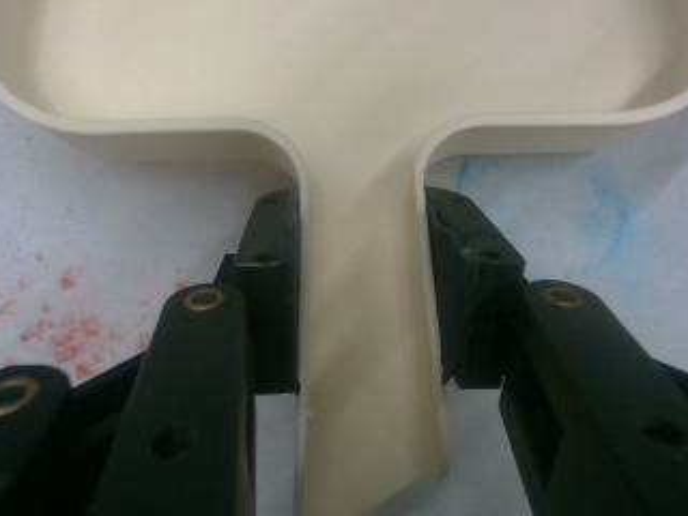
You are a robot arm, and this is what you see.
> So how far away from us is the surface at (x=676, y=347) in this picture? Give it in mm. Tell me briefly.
Close to 118 mm.
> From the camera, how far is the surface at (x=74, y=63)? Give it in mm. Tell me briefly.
Around 115 mm.
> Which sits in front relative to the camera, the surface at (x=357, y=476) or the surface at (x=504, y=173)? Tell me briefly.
Pretty sure it's the surface at (x=357, y=476).
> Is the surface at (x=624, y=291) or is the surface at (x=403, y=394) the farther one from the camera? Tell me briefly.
The surface at (x=624, y=291), by depth.
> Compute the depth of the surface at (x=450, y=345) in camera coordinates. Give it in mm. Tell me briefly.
The depth is 82 mm.
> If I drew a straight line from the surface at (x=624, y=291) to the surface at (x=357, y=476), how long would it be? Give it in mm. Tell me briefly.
82 mm
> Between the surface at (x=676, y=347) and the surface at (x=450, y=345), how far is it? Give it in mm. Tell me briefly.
Somewhere around 75 mm.
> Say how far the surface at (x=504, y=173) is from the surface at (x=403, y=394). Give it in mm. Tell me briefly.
Estimated: 67 mm.
